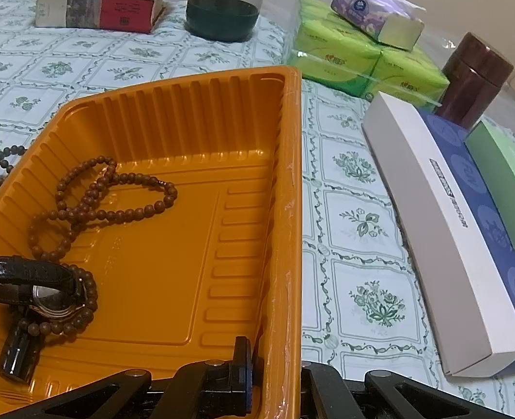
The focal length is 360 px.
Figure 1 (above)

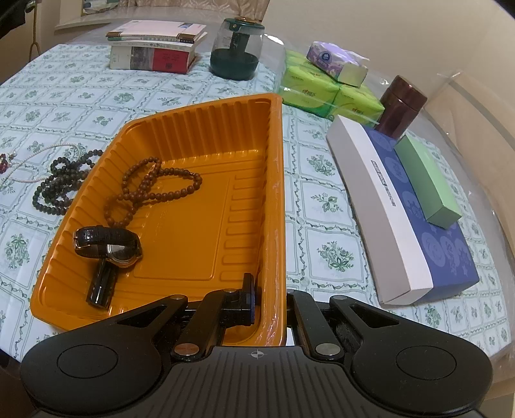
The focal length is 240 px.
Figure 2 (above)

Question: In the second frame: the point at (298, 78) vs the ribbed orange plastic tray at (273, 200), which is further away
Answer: the point at (298, 78)

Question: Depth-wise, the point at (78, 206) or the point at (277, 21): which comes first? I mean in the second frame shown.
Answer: The point at (78, 206), I think.

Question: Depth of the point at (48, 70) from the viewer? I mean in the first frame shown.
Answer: The depth is 391 millimetres.

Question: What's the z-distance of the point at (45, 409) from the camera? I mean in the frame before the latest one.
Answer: About 59 millimetres.

